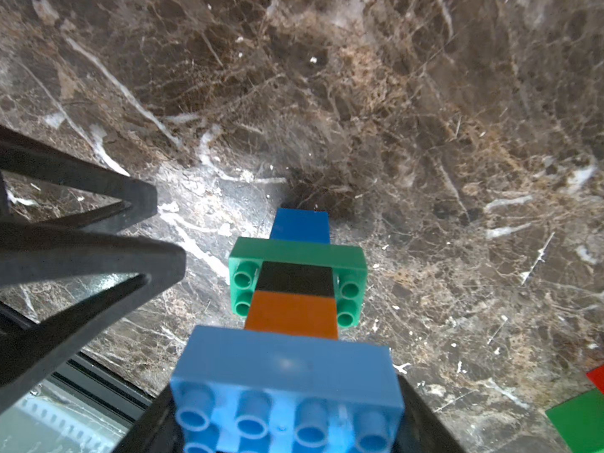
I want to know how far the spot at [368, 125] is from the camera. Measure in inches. About 6.3in.
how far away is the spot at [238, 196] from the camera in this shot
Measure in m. About 0.181m.
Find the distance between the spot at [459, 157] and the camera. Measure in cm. 16.3cm from the camera.
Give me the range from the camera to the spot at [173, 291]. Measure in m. It's about 0.215m away.
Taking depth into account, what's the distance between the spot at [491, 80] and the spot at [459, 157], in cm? Best guess: 3.6cm.
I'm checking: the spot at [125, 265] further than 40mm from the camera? yes
